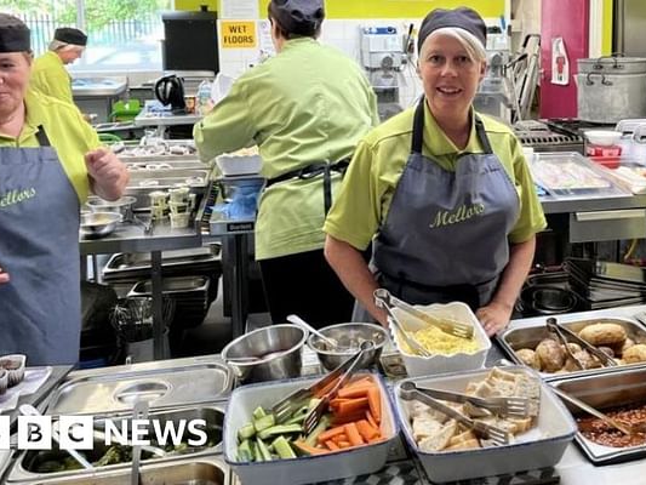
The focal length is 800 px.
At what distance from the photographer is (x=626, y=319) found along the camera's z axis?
5.30 ft

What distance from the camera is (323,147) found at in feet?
7.94

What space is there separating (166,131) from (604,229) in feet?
9.63

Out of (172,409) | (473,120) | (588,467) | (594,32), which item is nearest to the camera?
(588,467)

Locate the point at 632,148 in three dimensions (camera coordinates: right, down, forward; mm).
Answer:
(1289, -393, 3232)

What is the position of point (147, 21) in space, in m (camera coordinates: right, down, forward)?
(-1.40, -1.78, 6.52)

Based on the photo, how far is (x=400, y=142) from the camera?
5.49 ft

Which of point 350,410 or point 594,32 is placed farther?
point 594,32

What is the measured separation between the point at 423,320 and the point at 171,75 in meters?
4.29

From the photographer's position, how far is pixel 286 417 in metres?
1.18

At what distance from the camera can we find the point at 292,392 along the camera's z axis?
4.10 ft

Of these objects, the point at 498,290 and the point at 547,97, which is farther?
the point at 547,97

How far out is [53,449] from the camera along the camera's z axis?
1229 mm

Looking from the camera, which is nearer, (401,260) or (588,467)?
(588,467)

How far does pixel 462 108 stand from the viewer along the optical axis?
162 cm

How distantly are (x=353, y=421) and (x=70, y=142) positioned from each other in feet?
3.46

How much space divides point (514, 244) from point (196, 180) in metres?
1.69

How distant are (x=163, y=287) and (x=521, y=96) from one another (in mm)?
3483

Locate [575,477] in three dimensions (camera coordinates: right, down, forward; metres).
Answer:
(0.35, 0.32, 1.08)

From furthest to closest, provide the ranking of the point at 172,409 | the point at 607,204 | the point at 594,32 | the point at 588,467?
1. the point at 594,32
2. the point at 607,204
3. the point at 172,409
4. the point at 588,467

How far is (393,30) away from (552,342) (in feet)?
13.1

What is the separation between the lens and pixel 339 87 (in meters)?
2.41

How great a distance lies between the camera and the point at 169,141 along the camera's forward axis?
4033mm
